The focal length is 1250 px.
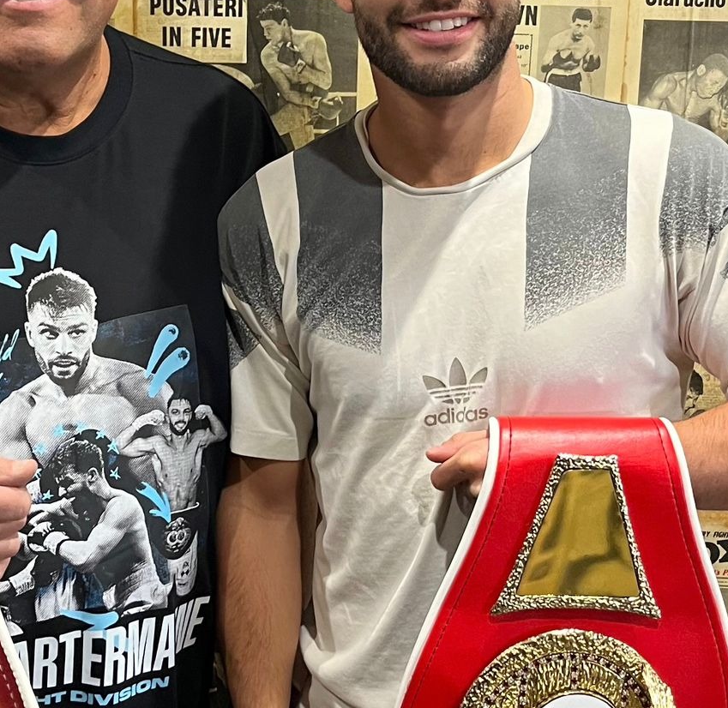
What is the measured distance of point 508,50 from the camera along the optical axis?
1.20 metres

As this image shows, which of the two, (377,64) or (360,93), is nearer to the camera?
(377,64)

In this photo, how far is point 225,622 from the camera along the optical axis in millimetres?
1294

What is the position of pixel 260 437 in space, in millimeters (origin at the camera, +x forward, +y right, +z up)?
(1265, -106, -85)

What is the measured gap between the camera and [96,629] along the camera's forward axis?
1.22 m

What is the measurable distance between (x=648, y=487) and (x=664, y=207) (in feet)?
0.91

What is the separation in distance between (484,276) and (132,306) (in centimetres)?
34

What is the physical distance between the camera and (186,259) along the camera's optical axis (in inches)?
49.3

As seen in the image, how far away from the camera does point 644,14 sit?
1.57 metres

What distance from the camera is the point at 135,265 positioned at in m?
1.22

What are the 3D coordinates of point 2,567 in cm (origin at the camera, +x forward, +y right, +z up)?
(108, -32, -19)

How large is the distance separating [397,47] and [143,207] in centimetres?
30

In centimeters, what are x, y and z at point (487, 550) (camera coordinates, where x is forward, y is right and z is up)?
(110, 11, -17)

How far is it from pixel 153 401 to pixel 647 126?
552 mm

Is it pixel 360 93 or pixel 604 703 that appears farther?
pixel 360 93

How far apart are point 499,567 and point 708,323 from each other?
315mm

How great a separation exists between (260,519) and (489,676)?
30 centimetres

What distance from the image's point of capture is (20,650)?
120 cm

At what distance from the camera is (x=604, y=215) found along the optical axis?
1.21m

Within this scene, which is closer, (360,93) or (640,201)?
(640,201)

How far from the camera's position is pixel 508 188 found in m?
1.22
